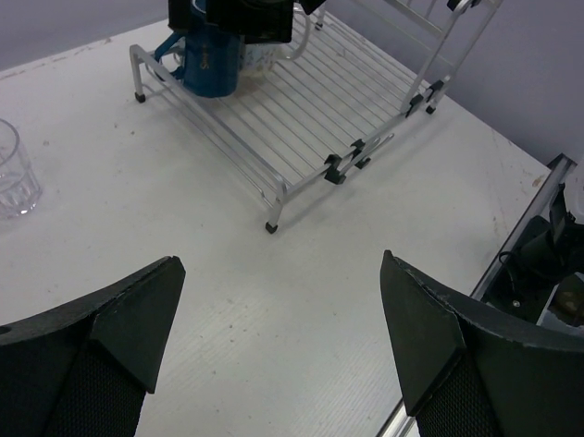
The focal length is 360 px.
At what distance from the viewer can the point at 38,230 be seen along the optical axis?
0.41m

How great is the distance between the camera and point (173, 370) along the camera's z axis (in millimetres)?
366

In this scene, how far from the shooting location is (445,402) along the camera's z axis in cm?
9.2

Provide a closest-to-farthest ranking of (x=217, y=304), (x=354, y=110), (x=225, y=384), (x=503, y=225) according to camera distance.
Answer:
(x=225, y=384) < (x=217, y=304) < (x=503, y=225) < (x=354, y=110)

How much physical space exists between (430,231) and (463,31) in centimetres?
42.5

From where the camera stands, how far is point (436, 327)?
0.09 meters

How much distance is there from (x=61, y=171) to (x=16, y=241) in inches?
4.11

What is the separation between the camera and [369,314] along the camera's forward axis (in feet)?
1.44

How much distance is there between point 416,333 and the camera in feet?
0.35

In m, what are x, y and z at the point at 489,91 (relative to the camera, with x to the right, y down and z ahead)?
(0.391, -0.253, 0.705)

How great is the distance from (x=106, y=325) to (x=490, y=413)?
89 mm

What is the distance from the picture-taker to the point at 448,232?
1.743 ft

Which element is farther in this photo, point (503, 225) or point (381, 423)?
point (503, 225)

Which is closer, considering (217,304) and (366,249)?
(217,304)

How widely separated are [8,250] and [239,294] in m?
0.26

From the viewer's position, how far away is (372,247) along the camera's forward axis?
491mm

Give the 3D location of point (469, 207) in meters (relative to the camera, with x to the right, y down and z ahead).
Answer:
(0.283, -0.018, 0.567)

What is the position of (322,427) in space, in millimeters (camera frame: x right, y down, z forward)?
(31, 214, 364)

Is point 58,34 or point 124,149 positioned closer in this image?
point 124,149

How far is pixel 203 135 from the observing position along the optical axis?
1.764 ft

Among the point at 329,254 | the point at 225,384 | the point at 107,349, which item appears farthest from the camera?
the point at 329,254

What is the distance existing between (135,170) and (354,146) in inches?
11.60

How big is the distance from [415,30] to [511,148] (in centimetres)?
31.2
